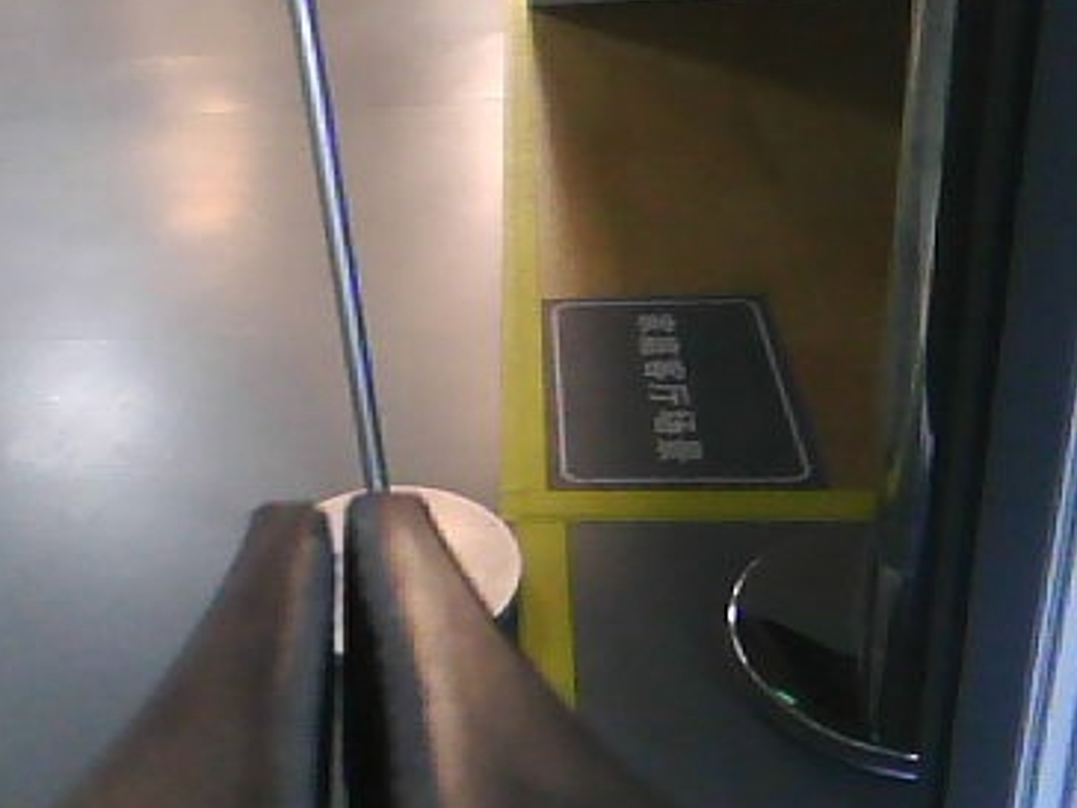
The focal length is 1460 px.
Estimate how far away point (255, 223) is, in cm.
230.1
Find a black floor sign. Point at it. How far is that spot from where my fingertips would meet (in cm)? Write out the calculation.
Where the fingertips would meet: pixel (335, 588), depth ≈ 12.0 cm
Black floor sign: pixel (673, 395), depth ≈ 175.1 cm
Forward = object depth - fingertip depth = 175.1 - 12.0 = 163.1 cm
Right of the fingertips ≈ 40.8 cm
Down from the fingertips ≈ 17.6 cm
Total distance = √(forward² + right² + down²) = √(163.1² + 40.8² + 17.6²) = 169.0 cm
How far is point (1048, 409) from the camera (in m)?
0.58
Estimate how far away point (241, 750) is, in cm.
7.9
